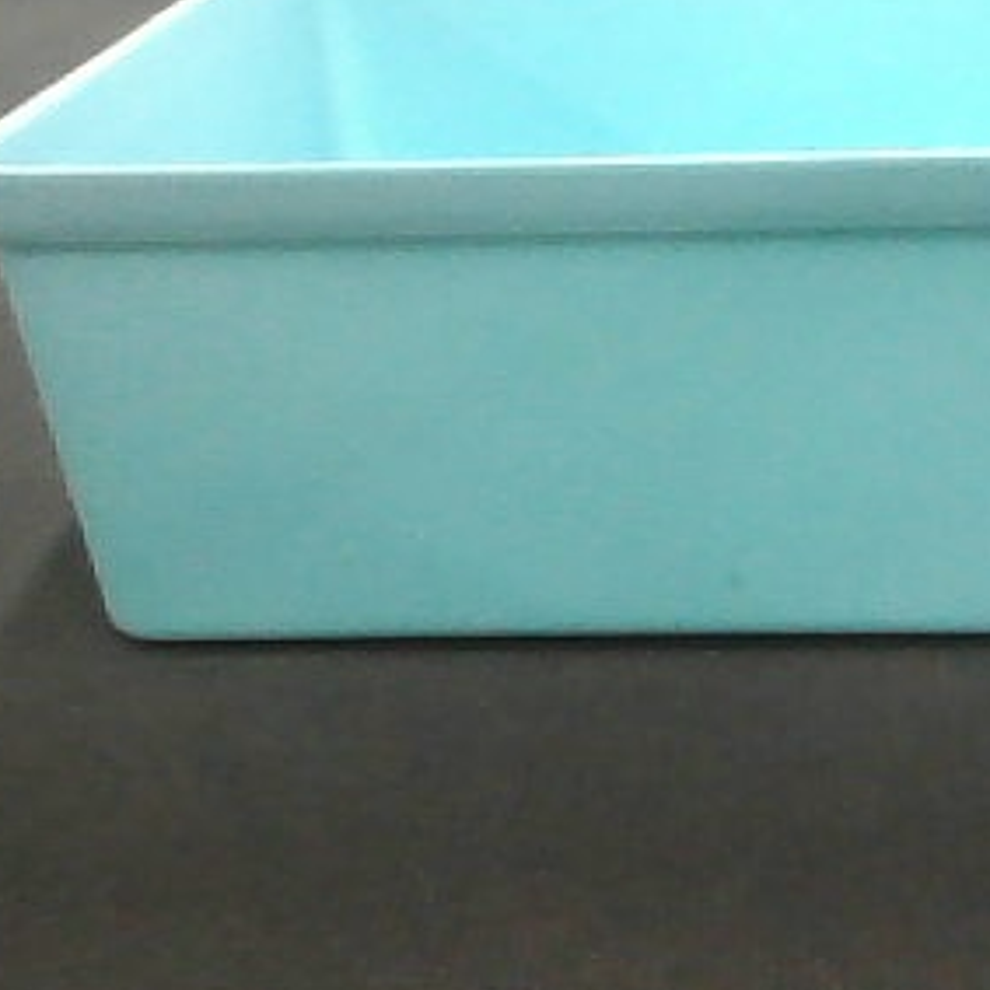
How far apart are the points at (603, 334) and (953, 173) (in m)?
0.068
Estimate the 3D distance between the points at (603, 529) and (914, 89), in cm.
23.9
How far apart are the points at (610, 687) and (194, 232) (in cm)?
11.4
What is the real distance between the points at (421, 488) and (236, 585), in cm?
4.2
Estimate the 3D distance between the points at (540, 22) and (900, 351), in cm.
24.9
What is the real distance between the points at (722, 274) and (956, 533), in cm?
6.7
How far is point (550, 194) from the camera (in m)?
0.292
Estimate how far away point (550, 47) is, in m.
0.518
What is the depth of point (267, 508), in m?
0.323
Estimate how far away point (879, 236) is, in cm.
29.6
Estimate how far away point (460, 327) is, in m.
0.306
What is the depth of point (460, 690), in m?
0.327
